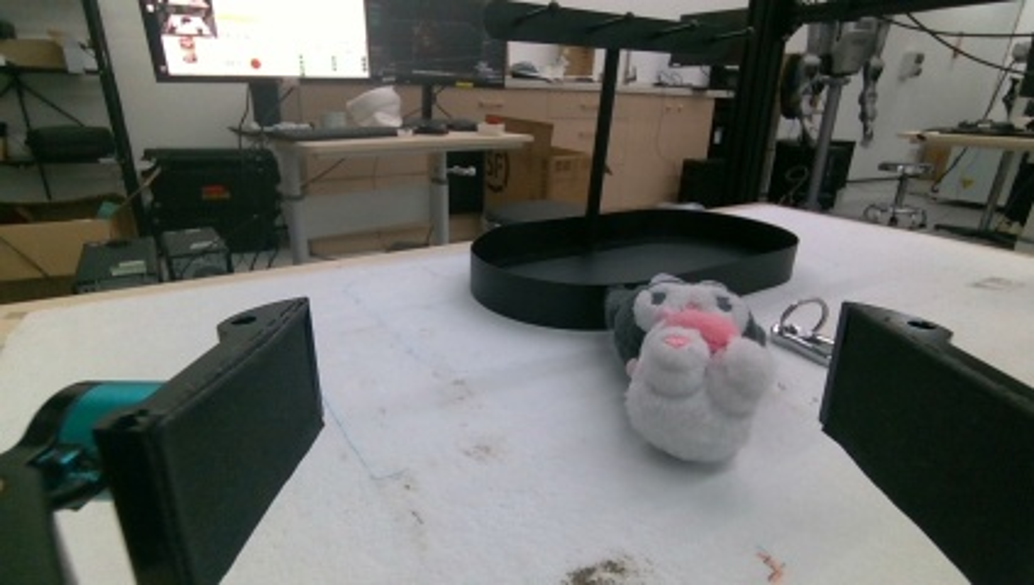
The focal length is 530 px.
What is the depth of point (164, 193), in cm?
229.7
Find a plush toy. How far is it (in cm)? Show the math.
Pixel: (686, 332)
Endpoints: (633, 380), (766, 351)
Span in the image = sqrt((766 - 633)^2 + (380 - 351)^2) = 136 px
Actual span: about 4.9 cm
Distance = focal length * actual span / span in the image = 530 * 4.9 / 136 = 19.1 cm
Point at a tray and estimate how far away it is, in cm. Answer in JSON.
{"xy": [547, 264], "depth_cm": 43.2}
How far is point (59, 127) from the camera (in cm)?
219.5
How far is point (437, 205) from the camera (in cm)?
203.3
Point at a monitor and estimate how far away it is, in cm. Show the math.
Pixel: (218, 40)
Endpoints: (147, 40), (364, 40)
Span in the image = 364 - 147 = 217 px
Actual span: about 57.4 cm
Distance = focal length * actual span / span in the image = 530 * 57.4 / 217 = 140.2 cm
